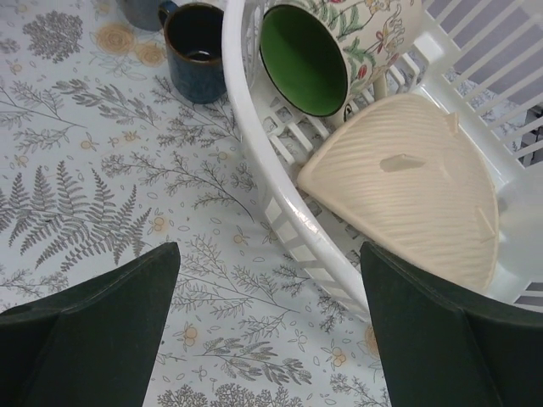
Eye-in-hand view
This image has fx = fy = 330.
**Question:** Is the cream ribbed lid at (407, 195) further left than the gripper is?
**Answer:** no

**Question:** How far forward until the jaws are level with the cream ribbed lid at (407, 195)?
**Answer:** 4.3 inches

